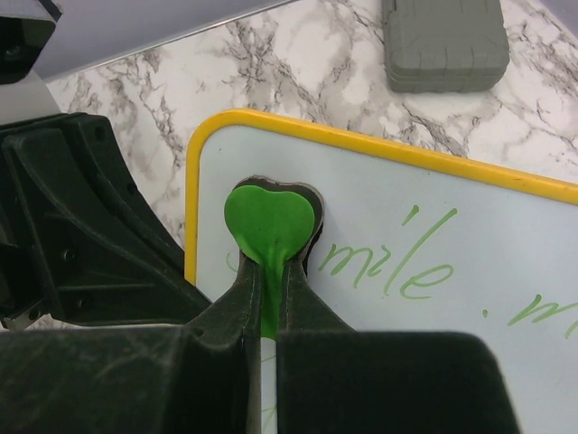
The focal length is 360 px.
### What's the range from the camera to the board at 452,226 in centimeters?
approximately 14.0 cm

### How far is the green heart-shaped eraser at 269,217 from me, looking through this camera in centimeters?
approximately 12.9 cm

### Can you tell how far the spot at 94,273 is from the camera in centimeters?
approximately 17.9 cm

